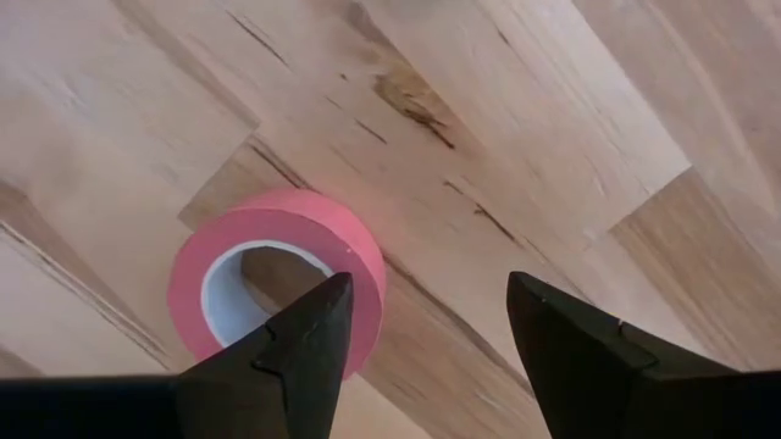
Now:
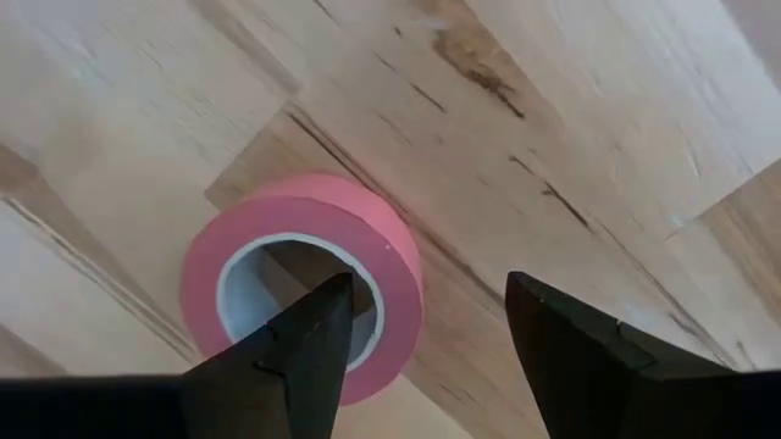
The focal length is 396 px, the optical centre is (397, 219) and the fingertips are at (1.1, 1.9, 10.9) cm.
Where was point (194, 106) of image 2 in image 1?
[168, 140]
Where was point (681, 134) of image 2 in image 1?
[589, 162]
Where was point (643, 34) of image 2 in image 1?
[551, 80]
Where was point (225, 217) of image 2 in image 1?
[205, 229]
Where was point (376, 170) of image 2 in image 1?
[330, 193]
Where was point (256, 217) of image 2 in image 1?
[233, 228]
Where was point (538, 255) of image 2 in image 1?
[473, 266]
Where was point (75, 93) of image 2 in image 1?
[61, 128]
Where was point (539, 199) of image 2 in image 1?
[472, 218]
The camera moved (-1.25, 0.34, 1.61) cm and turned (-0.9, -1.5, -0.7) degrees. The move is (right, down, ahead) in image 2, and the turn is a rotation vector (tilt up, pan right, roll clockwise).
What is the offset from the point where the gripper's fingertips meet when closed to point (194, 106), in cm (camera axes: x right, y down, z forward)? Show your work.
Same point in image 1: (168, 140)
Lens distortion: small
Without the rotation = (168, 140) rotated by (0.9, 1.5, 0.7) degrees = (182, 132)
Disparity in y = 132 − 106 = 26 px
Pixels from centre = 132 − 219 = -87 px
Depth = (focal length × move down − pixels from centre × move ahead) / disparity = (396 × 0.34 − (-87) × 1.61) / 26 = (134.64 − (-140.07)) / 26 = 274.71 / 26 = 10.6 cm
Right of the camera = (x − centre x) × depth / focal length = (194 − 397) × 10.6 / 396 = -5.4 cm
Down from the camera = (y − centre y) × depth / focal length = (106 − 219) × 10.6 / 396 = -3.0 cm
Offset = (right, down, depth) − fingertips = (-5.4, -3.0, 10.6) − (1.1, 1.9, 10.9) = (-6.5, -4.9, -0.3) cm
Between the fingers? no
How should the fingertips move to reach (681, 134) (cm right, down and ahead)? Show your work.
Same point in image 1: (589, 162)
Lens distortion: small
Without the rotation = (589, 162) rotated by (0.9, 1.5, 0.7) degrees = (603, 157)
Disparity in x = 603 − 681 = -78 px
Pixels from centre = 603 − 397 = 206 px
Depth = (focal length × move right − pixels from centre × move ahead) / disparity = (396 × (-1.25) − 206 × 1.61) / (-78) = (-495 − 331.66) / (-78) = -826.66 / (-78) = 10.6 cm
Right of the camera = (x − centre x) × depth / focal length = (681 − 397) × 10.6 / 396 = 7.6 cm
Down from the camera = (y − centre y) × depth / focal length = (134 − 219) × 10.6 / 396 = -2.3 cm
Offset = (right, down, depth) − fingertips = (7.6, -2.3, 10.6) − (1.1, 1.9, 10.9) = (6.5, -4.2, -0.3) cm
Between the fingers? no
